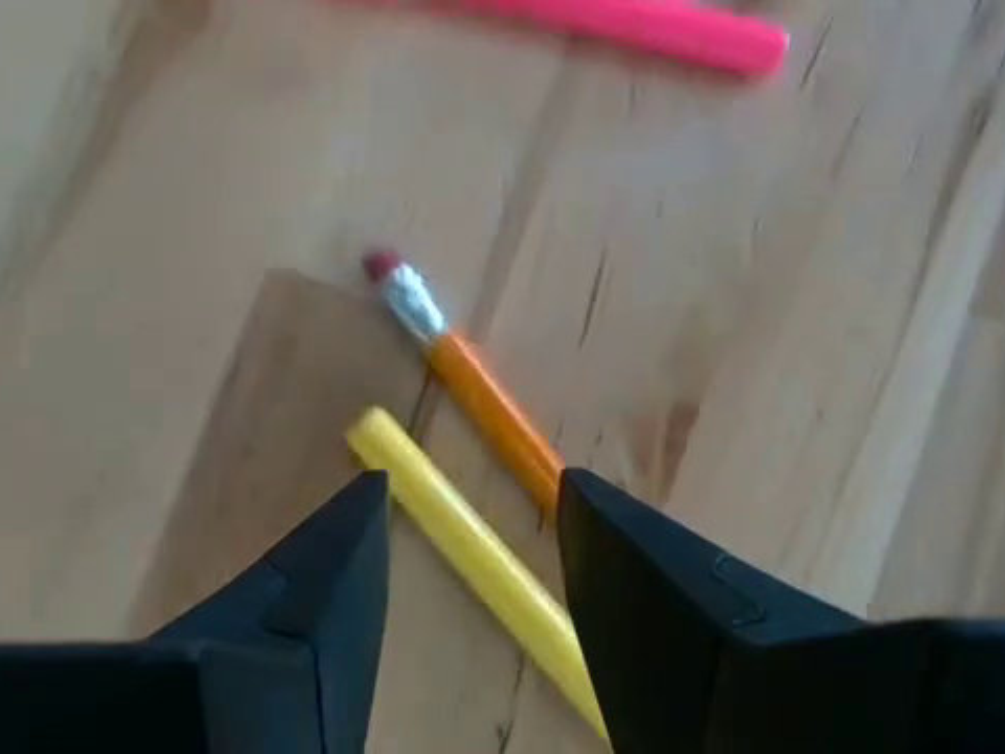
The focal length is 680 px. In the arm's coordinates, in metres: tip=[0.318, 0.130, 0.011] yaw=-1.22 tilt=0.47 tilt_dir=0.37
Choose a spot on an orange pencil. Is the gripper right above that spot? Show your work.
Orange pencil: pixel (486, 415)
Where the gripper would land: (466, 488)
Error right in the picture ~ 0.004 m
Error up in the picture ~ 0.013 m
Picture right, in the arm's axes = (cos(yaw), sin(yaw)) = (cos(-1.22), sin(-1.22)) = (0.344, -0.939)
Picture up, in the arm's axes = (-sin(yaw), cos(yaw)) = (0.939, 0.344)
Move = error right * picture right + error up * picture up = 0.004 * (0.344, -0.939) + 0.013 * (0.939, 0.344) = (0.014, 0.001) m
Goal = tip + move = (0.318, 0.130) + (0.014, 0.001) = (0.332, 0.131) m
Distance to move = sqrt(0.014**2 + 0.001**2) = 0.014 m
Lined up (within 0.02 m)? 0.014 < 0.02, so yes
